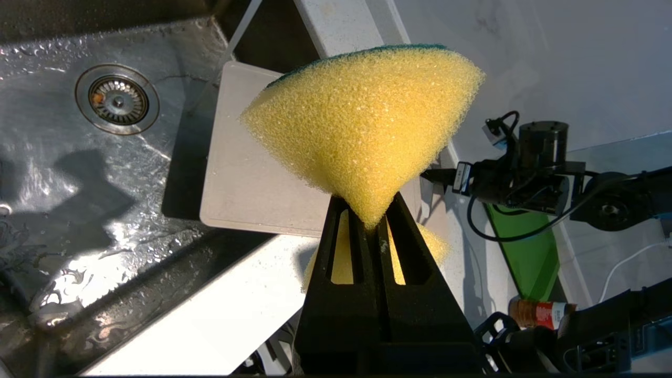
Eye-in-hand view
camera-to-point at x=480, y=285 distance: 74.0 centimeters
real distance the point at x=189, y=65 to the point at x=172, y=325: 47.4 centimeters
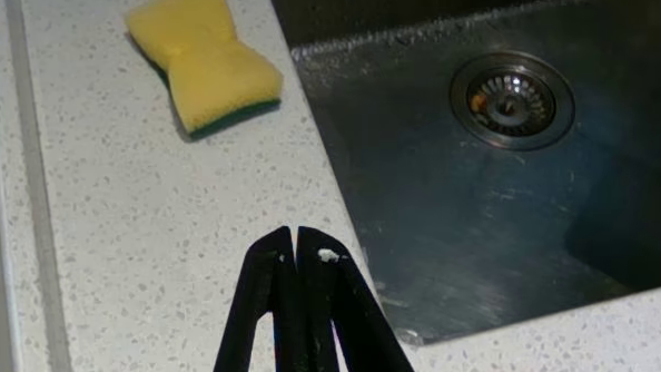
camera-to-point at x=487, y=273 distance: 62.7 centimeters
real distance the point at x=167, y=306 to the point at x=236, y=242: 4.9 centimeters
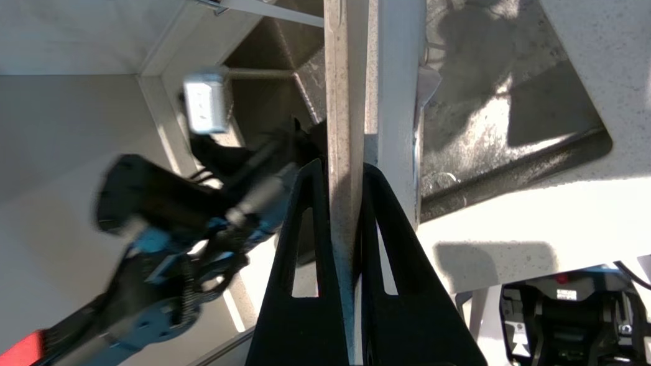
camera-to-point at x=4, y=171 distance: 65.5 centimeters
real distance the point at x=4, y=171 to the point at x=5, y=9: 26.7 centimeters
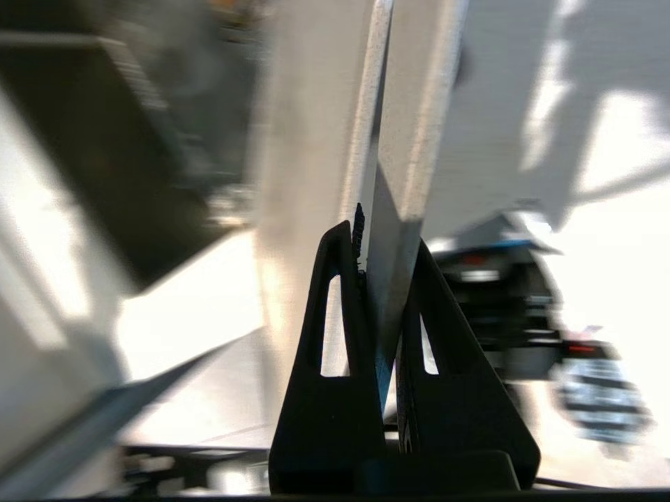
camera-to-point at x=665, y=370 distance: 33.7 centimeters
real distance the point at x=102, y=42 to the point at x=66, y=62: 7.1 centimeters
